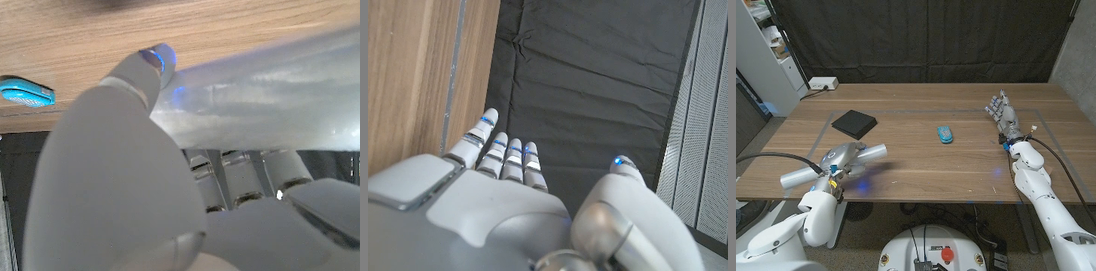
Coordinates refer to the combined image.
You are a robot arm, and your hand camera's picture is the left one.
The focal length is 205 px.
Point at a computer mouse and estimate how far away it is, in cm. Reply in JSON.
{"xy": [26, 93], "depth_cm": 35.7}
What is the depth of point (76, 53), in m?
0.280
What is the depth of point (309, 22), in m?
0.228
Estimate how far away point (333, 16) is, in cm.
21.8
